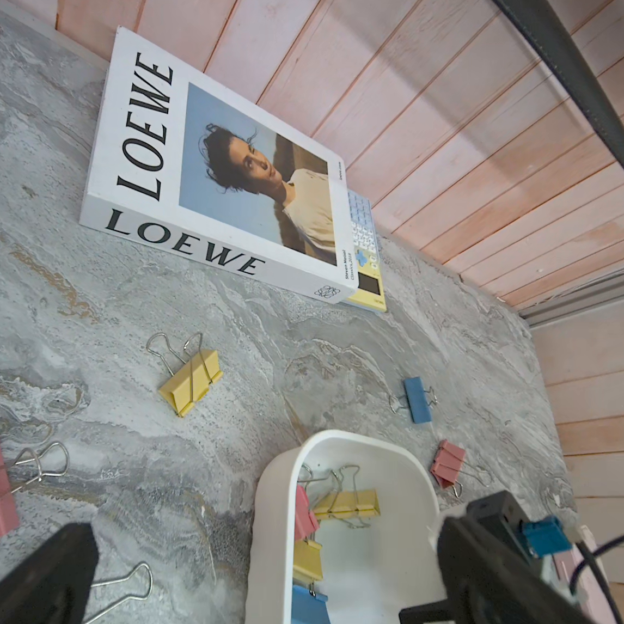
The forward distance from the fingertips along the gripper's axis to the pink clip @ [448, 461] is 9.9 inches.
The forward distance from the fingertips along the gripper's axis to the yellow binder clip @ [187, 386] is 6.4 inches.
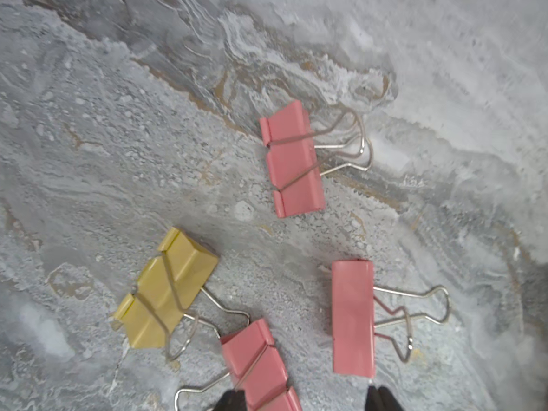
The forward distance from the fingertips along the gripper's axis to the yellow clip @ [147, 313] is 1.8 inches.
The forward distance from the fingertips along the gripper's axis to the pink clip @ [259, 375] is 1.6 inches.
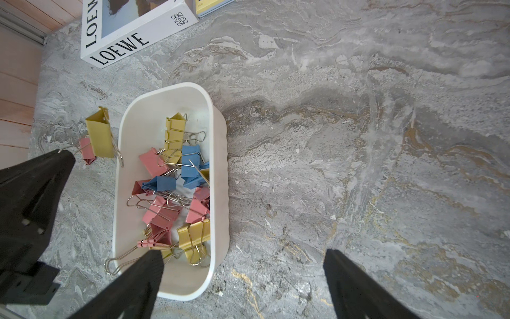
The forward distance from the fingertips along the gripper's axis to the pink clip @ [151, 160] is 7.5 inches.
The forward distance from the fingertips along the gripper's axis to the storage box @ [123, 25] is 13.7 inches.
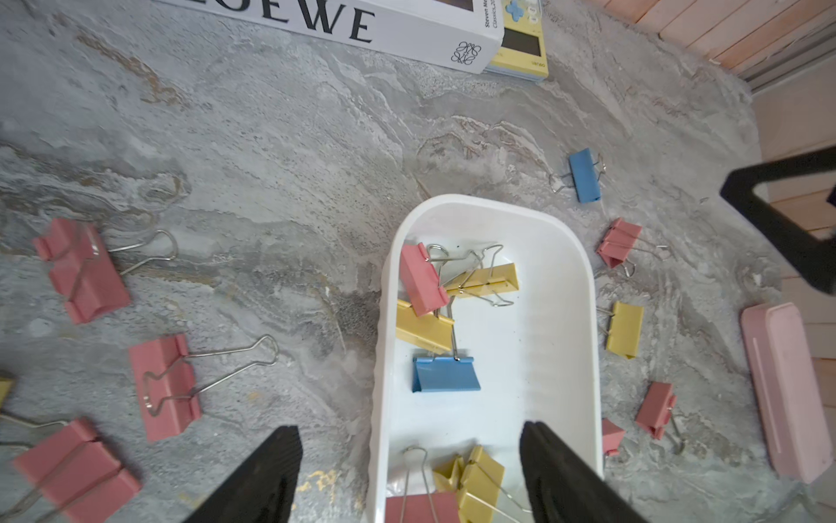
The forward distance from the fingertips along the gripper's axis to the yellow clip @ [628, 314] is 7.4 inches.
The forward distance from the fingertips along the gripper's axis to the box @ [448, 33] is 9.3 inches.
